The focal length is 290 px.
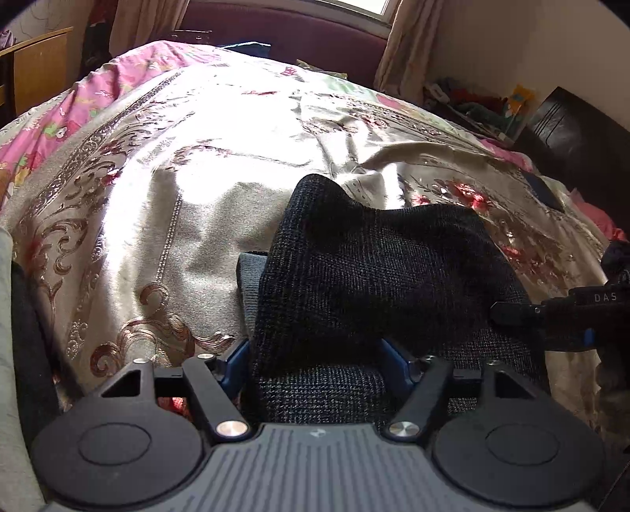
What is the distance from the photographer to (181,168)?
266mm

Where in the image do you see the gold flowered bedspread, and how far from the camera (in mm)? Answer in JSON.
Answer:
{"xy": [177, 205], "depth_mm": 229}

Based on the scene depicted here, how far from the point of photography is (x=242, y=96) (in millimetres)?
481

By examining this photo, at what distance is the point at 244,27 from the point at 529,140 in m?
1.905

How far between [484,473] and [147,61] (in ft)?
3.287

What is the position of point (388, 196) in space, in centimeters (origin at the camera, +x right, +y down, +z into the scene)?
(9.8, -9.9, 36.8)

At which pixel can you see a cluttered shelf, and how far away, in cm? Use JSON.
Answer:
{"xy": [473, 102], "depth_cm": 145.8}

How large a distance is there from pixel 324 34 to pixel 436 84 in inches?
34.32

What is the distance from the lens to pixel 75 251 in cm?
17.0

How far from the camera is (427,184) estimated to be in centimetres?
45.8

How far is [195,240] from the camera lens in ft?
0.690

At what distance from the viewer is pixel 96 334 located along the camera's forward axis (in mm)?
141

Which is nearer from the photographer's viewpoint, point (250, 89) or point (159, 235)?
point (159, 235)

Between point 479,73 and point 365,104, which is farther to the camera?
point 479,73

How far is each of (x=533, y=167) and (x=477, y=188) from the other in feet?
2.882

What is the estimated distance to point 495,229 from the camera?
42.2 cm

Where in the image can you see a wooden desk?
(36, 59)

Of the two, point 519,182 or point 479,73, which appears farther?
point 479,73

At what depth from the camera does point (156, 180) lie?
24.3 cm

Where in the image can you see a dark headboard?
(571,130)

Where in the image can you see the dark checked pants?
[374, 268]

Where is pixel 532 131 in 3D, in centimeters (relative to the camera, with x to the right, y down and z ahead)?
(125.4, -80.5, 118.1)
